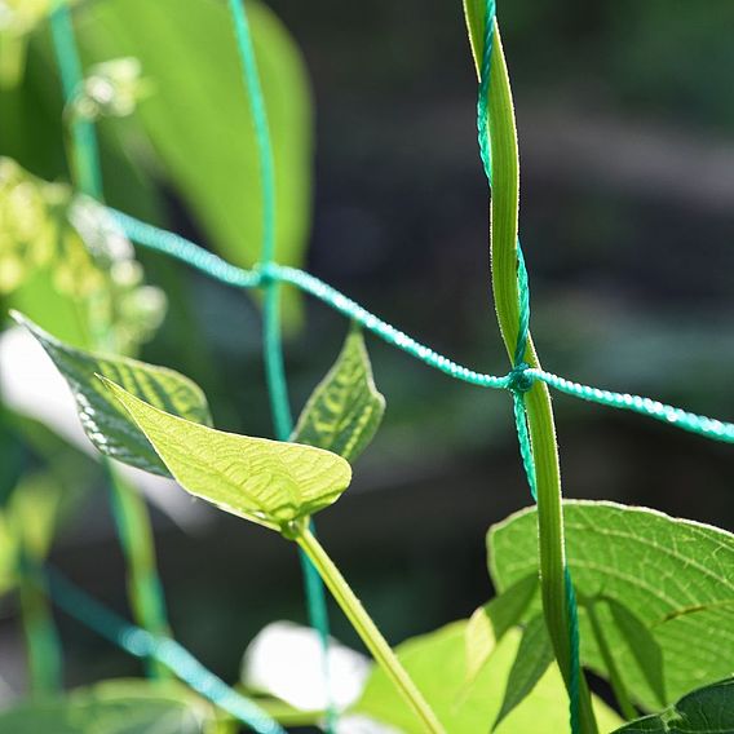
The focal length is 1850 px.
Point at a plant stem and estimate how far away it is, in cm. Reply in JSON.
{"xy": [511, 331], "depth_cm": 32.6}
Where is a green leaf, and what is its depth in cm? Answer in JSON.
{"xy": [242, 465], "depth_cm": 32.8}
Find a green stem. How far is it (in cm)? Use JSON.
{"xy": [367, 629], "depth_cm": 34.7}
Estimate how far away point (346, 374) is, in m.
0.366
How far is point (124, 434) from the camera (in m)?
0.356
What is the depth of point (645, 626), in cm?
35.5
